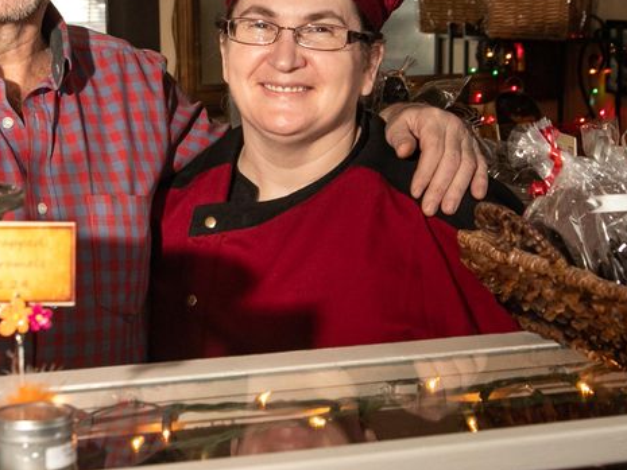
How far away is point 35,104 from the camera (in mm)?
1994

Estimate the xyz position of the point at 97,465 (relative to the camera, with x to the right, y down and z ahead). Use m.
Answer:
(-0.18, 0.19, 1.11)

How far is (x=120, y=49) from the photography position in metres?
2.16

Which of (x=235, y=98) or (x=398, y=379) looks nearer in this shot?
(x=398, y=379)

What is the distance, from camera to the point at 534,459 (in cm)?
120

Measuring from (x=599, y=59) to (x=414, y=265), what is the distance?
2.83 m

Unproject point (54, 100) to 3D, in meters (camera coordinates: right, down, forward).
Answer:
(-0.38, -0.20, 2.01)

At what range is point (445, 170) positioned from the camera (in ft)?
6.32

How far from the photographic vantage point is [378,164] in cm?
196

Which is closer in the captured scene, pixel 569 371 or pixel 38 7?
pixel 569 371

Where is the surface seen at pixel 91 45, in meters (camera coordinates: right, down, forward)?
(-0.35, -0.30, 2.15)

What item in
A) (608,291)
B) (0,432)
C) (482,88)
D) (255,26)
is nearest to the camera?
(0,432)

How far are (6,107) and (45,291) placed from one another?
869 mm

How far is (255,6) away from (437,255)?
0.43 metres

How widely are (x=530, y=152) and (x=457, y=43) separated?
3353mm

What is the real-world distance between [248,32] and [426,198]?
0.34 metres

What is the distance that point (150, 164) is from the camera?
6.72 ft

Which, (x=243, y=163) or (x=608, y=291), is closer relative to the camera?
(x=608, y=291)

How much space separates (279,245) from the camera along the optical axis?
6.26ft

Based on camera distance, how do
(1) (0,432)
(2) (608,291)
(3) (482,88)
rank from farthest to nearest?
(3) (482,88), (2) (608,291), (1) (0,432)

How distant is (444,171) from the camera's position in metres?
1.93

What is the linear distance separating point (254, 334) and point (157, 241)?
10.0 inches

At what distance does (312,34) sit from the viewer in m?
1.85
